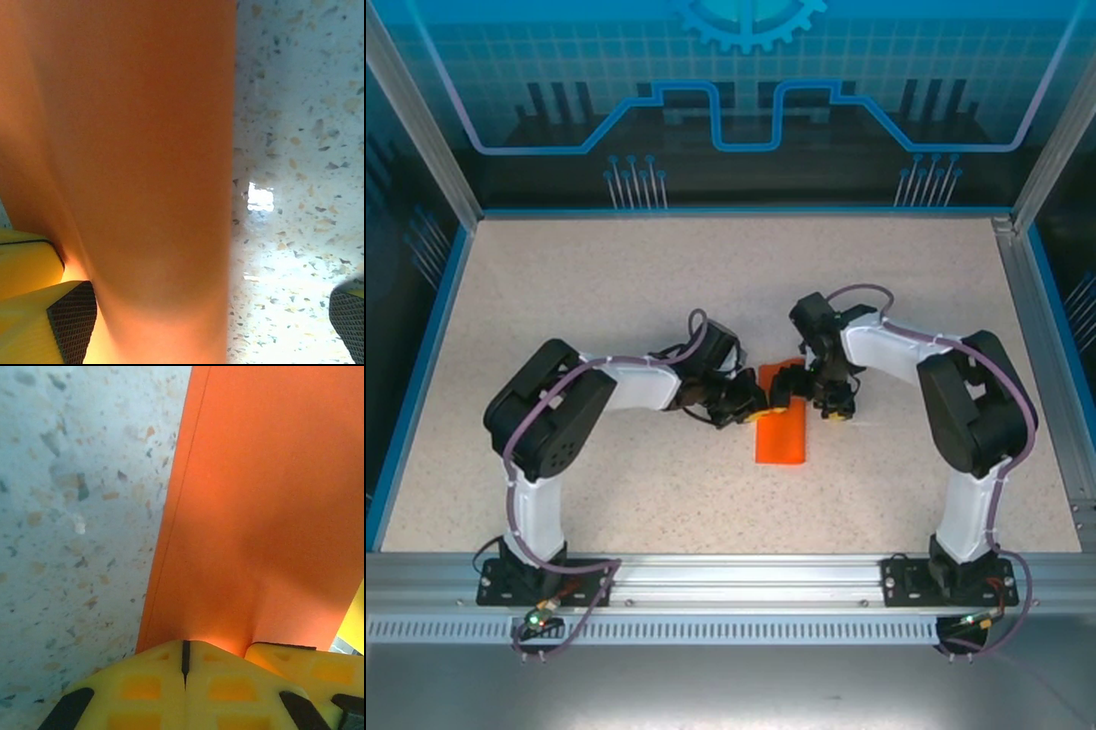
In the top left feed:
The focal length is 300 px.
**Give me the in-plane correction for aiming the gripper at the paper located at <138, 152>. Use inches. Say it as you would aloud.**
Left: one inch and up: two inches.

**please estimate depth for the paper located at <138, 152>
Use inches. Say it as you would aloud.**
Three inches.

